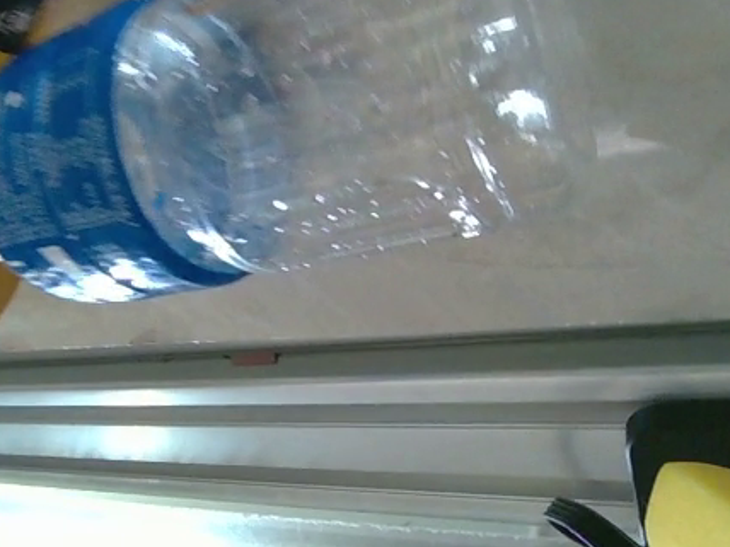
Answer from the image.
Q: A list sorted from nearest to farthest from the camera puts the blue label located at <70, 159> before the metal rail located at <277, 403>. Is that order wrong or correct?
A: correct
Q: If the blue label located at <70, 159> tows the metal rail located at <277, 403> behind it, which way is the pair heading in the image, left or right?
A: left
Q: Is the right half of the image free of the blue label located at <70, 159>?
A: yes
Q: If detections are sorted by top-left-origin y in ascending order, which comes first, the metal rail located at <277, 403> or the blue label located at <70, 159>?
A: the blue label
